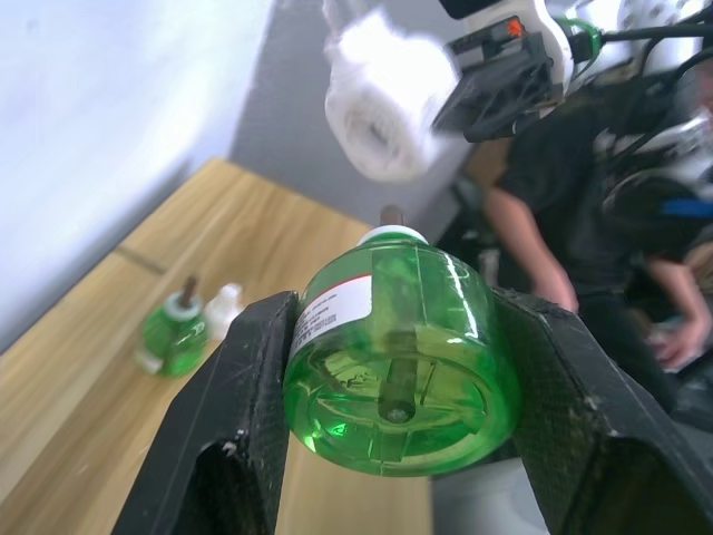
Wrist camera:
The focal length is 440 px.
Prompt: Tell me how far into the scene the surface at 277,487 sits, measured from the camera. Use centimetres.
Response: Roughly 7.3 centimetres from the viewpoint.

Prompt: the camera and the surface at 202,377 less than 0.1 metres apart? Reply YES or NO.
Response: YES.

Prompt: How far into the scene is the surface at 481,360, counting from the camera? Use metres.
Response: Around 0.071 metres.

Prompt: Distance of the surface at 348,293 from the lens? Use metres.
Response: Roughly 0.079 metres.

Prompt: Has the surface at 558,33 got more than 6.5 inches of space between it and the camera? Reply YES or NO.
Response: YES.

